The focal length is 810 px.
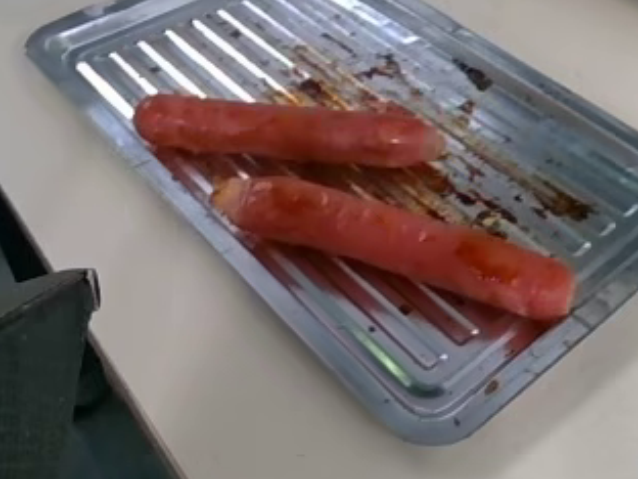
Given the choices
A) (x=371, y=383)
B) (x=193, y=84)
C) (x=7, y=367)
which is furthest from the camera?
(x=193, y=84)

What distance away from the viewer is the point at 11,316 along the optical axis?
8.2 cm

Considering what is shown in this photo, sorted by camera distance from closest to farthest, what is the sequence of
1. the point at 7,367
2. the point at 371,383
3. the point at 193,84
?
the point at 7,367 < the point at 371,383 < the point at 193,84

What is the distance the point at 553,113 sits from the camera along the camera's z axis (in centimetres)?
31.0

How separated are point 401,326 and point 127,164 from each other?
0.409ft

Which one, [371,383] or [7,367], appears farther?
[371,383]

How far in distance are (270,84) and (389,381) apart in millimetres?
143

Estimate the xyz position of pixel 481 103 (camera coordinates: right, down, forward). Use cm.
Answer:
(6.4, -5.4, 31.6)

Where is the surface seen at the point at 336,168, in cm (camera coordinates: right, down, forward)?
(0.6, -2.5, 28.6)

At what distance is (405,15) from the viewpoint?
1.149 feet

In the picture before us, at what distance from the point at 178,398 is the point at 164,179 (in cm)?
8.5

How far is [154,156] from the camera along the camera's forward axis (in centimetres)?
29.4

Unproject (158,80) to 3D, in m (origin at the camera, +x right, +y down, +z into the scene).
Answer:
(-0.064, -0.064, 0.324)

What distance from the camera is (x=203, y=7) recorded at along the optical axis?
36.3 cm

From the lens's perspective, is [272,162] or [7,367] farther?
[272,162]

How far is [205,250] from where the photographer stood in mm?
274

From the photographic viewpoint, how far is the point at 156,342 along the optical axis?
0.814 ft

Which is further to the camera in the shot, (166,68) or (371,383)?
(166,68)

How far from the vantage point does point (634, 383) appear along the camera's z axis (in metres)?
0.228

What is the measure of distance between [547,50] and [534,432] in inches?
7.47

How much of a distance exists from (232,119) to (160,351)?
0.087 metres

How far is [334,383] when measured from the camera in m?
0.237

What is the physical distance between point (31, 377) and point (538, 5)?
341mm
